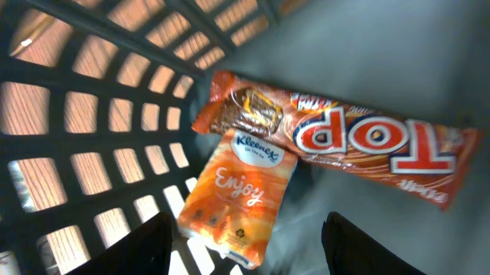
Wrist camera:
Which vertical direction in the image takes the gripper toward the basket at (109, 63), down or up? up
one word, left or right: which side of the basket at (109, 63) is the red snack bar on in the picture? right
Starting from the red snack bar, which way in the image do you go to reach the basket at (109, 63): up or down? up
